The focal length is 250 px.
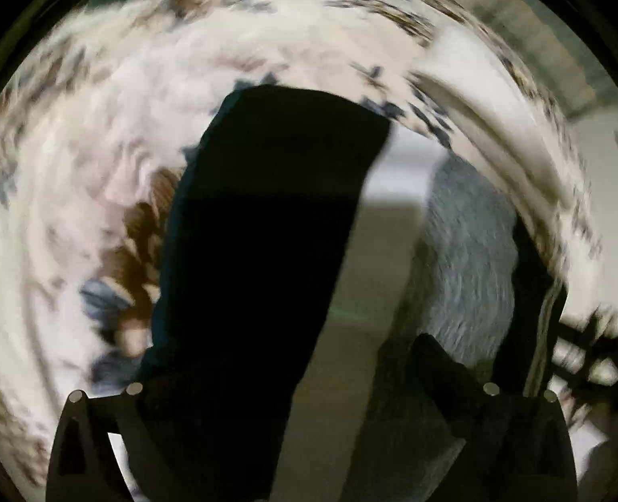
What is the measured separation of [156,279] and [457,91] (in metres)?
0.279

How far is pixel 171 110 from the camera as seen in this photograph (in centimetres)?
12.7

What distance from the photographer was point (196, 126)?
0.129 metres

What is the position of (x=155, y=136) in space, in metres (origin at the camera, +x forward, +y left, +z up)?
(0.120, 0.096, 0.073)

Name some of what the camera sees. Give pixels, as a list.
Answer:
- small black garment (270, 249)
- floral bedspread (89, 161)

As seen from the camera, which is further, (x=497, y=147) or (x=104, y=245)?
(x=497, y=147)

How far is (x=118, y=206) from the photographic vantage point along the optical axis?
0.108 metres

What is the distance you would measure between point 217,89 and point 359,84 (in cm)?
11.4

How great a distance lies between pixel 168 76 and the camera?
132mm

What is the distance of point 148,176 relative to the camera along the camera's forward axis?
115 mm

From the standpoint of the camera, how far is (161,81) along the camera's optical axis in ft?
0.425

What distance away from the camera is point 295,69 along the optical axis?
0.159 m

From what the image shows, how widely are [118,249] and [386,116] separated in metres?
0.206

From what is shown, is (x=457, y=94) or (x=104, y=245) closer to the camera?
(x=104, y=245)

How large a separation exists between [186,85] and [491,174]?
0.963 ft

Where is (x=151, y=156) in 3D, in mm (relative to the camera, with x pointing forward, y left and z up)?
(117, 94, 58)

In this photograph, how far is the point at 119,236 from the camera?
105 mm
